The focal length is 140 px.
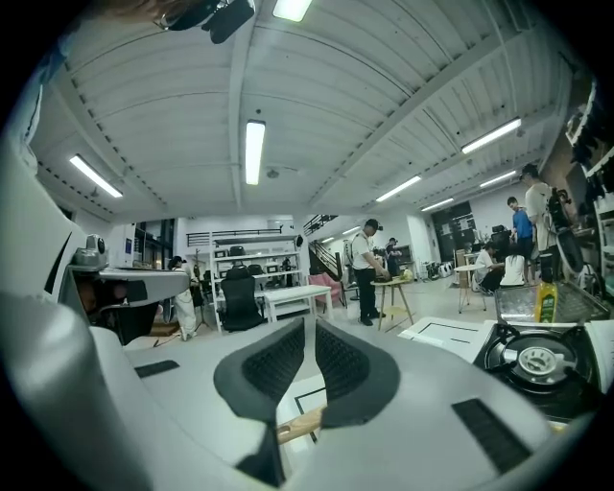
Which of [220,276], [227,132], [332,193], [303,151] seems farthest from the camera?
[332,193]

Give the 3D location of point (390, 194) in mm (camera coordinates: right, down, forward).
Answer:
(1957, -1300, 3127)

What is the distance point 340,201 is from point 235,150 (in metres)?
3.374

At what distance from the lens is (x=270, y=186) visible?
310.1cm

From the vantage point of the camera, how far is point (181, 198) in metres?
2.667

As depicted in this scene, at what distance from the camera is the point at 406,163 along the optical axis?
8.549 ft

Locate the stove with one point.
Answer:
[532,360]

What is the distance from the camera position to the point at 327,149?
2.197 meters

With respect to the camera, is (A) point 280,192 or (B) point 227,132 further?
(A) point 280,192

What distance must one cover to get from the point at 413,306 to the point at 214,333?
4072 millimetres

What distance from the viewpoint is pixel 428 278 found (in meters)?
4.192

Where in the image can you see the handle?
(299, 425)

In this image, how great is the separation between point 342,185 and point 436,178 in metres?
2.790

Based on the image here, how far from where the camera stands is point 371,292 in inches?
92.97

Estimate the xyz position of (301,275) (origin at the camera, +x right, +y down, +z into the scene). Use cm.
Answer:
(-22.2, 73.4, 372.5)

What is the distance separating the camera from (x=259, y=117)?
142.3 centimetres

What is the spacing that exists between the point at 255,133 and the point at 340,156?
165.8 centimetres

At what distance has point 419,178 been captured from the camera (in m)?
2.431
